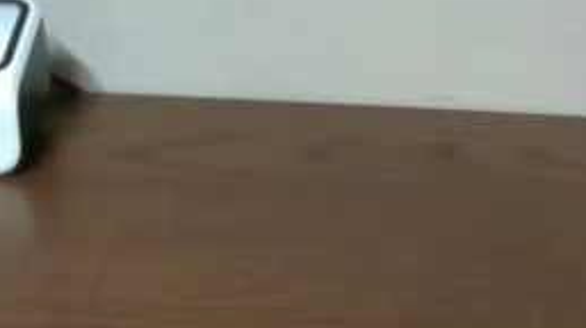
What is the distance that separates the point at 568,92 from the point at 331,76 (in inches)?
7.59

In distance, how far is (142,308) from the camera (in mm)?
378

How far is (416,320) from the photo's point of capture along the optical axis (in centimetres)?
37.3

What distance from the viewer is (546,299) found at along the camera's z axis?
38.8 centimetres

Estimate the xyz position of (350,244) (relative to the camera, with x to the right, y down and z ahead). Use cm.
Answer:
(3.4, 4.8, 43.1)

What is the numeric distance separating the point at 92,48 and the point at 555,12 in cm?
36.1

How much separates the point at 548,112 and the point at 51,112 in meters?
0.396

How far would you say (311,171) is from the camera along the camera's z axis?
51.0cm

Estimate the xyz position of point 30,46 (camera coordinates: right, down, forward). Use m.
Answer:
(-0.170, -0.076, 0.499)

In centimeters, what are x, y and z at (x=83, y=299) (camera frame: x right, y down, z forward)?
(-10.7, 7.0, 38.3)

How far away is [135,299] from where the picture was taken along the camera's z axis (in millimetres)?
383

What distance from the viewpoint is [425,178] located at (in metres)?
0.503

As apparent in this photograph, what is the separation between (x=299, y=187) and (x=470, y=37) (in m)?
0.196

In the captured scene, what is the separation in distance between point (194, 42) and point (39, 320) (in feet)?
0.935

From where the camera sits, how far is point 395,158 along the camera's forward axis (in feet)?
1.737

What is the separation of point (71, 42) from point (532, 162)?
1.197 ft

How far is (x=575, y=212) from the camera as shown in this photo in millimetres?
468

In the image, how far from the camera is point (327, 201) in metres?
0.473
